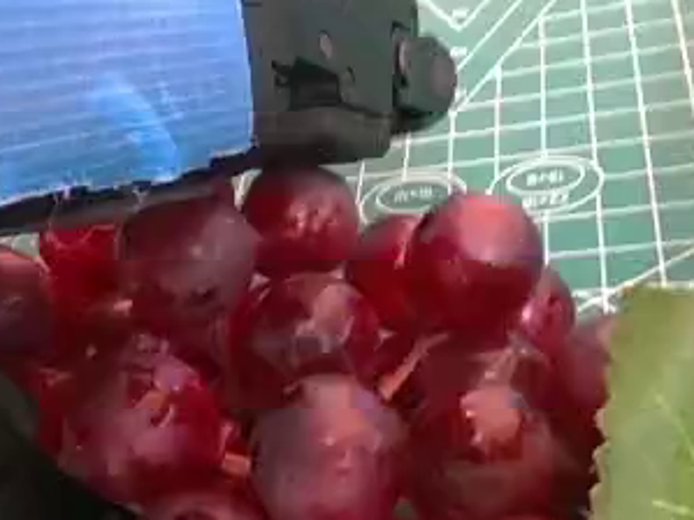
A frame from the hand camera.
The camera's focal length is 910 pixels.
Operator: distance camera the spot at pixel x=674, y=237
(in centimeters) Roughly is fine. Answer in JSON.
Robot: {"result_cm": 17}
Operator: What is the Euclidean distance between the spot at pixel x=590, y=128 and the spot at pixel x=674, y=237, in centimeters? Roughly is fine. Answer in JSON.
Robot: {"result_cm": 4}
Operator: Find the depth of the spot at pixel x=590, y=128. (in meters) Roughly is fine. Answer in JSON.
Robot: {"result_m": 0.19}
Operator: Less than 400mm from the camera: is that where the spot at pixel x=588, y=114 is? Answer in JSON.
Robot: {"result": true}
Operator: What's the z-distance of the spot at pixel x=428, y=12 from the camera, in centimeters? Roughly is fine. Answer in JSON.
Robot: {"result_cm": 25}
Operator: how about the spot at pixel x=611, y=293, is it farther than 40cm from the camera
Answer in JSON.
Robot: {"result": false}
